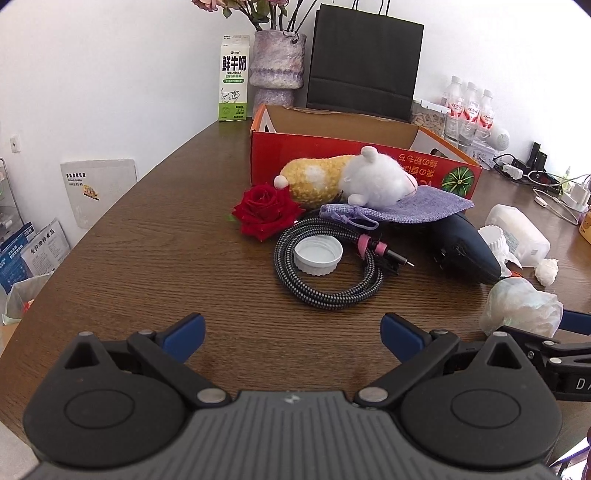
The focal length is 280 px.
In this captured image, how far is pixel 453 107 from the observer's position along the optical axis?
1.983 ft

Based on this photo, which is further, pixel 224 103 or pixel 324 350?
pixel 224 103

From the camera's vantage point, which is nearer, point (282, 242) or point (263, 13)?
point (282, 242)

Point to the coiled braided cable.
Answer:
(325, 288)

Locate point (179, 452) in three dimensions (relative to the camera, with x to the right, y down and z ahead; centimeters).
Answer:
(-2.2, 3.9, 3.8)

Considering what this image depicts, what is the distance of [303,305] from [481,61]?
891 mm

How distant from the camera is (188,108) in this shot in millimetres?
712

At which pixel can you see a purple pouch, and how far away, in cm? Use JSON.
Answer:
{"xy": [406, 206], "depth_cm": 23.4}

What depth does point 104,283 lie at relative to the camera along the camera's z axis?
0.19 m

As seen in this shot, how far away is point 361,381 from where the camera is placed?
6.08 inches

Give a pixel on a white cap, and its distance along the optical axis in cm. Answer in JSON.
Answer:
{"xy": [318, 254], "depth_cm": 22.3}

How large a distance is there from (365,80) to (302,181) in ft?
1.55

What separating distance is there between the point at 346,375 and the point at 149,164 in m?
0.92

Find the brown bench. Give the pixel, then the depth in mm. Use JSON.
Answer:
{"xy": [147, 229], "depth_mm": 255}

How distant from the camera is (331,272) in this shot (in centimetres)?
23.0

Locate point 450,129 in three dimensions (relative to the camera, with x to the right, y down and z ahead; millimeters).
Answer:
(411, -310, 592)

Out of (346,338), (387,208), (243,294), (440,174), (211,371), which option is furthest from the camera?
(440,174)

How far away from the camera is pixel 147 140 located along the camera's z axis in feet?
2.54

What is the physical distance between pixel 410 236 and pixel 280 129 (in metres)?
0.34

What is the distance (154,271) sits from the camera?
0.691 ft

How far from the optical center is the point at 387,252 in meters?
0.23
